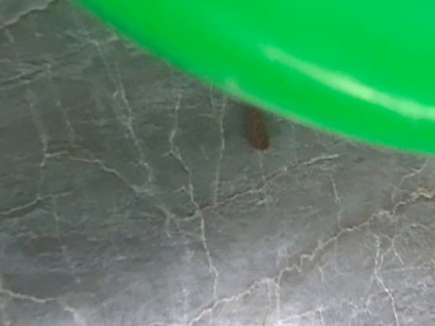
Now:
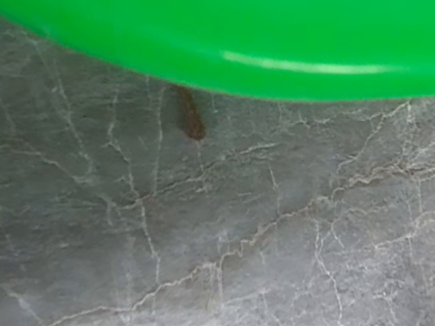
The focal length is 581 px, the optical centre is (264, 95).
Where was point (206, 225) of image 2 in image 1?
[265, 239]
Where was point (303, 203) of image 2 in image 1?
[364, 217]
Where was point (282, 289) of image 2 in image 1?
[340, 306]
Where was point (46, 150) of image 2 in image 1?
[105, 157]
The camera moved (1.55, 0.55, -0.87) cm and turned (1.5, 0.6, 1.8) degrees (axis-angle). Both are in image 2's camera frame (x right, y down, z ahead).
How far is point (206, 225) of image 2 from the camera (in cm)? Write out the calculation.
Same point in image 1: (265, 239)
Lens distortion: small, but non-square pixels can throw off triangulation
Depth by eye: about 15.4 cm
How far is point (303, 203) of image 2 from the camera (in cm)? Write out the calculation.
Same point in image 1: (364, 217)
Lens distortion: small, but non-square pixels can throw off triangulation
Depth by eye: about 16.4 cm
